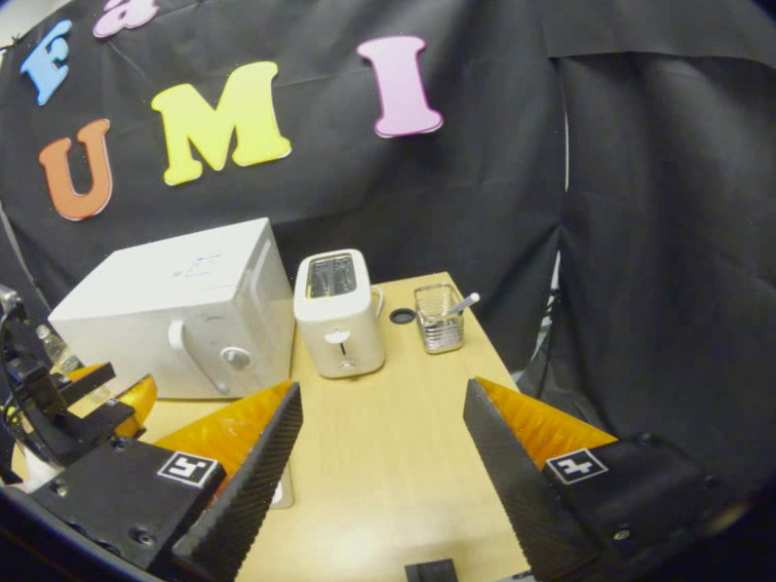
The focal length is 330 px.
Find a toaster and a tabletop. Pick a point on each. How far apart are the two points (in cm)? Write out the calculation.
Toaster: at (338, 312), depth ~ 47.6 cm
Tabletop: at (387, 478), depth ~ 34.4 cm
Offset across the image ~ 25.2 cm
Depth offset = 47.6 - 34.4 = 13.2 cm
Distance = sqrt(offset across the image**2 + depth offset**2) = sqrt(25.2**2 + 13.2**2) = 28.4 cm
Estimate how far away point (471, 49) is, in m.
0.647
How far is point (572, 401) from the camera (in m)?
0.995
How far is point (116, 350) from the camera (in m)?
0.390
